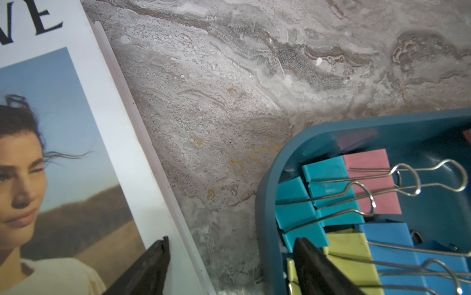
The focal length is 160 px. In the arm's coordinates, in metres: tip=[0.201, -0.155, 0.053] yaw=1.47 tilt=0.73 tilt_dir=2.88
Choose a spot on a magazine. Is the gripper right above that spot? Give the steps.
Magazine: at (89, 206)
Going straight down, the gripper lands at: (225, 226)
Error right in the image ≈ -0.080 m
Error up in the image ≈ 0.018 m
Image right, in the arm's axes = (cos(yaw), sin(yaw)) = (cos(1.47), sin(1.47)) = (0.101, 0.995)
Image up, in the arm's axes = (-sin(yaw), cos(yaw)) = (-0.995, 0.101)
Move = error right * image right + error up * image up = -0.080 * (0.101, 0.995) + 0.018 * (-0.995, 0.101) = (-0.026, -0.078) m
Target = tip + move = (0.201, -0.155) + (-0.026, -0.078) = (0.175, -0.233) m
Length of the move = sqrt((-0.026)^2 + (-0.078)^2) = 0.082 m
Lined up (within 0.02 m)? 0.082 >= 0.02, so no
